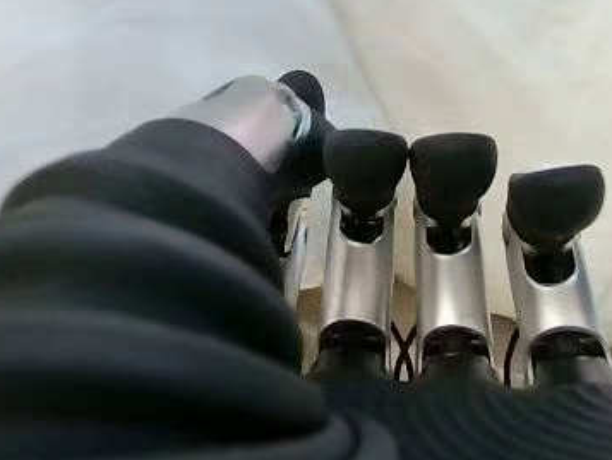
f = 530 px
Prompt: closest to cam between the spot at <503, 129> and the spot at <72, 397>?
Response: the spot at <72, 397>

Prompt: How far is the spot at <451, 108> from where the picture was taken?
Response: 23.6 cm

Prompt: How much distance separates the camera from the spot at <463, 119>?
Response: 23.7 cm

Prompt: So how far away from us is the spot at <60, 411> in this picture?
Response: 5.4 cm

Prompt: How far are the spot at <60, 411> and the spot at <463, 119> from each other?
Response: 21.6 cm

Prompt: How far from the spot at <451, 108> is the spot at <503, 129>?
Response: 2.6 cm

